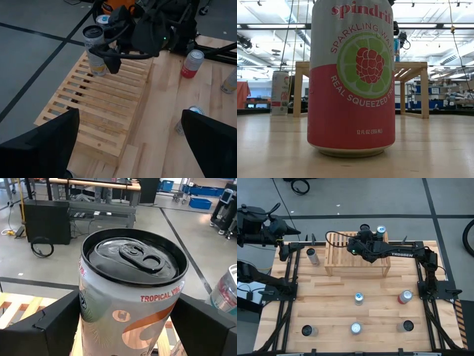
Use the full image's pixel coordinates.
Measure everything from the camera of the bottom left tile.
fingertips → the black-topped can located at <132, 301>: 3.7 centimetres
